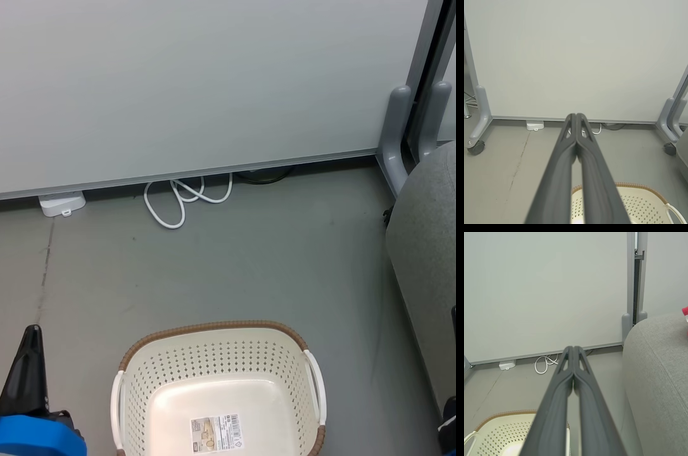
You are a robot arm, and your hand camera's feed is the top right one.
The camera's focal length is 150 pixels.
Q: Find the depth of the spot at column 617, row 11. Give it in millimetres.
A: 555 mm.
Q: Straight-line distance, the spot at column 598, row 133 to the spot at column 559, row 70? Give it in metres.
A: 0.410 m.
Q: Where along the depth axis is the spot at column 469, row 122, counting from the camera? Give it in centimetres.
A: 84.9 cm.
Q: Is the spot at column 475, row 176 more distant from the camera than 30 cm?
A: Yes.
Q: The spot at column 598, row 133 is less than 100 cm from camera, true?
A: Yes.
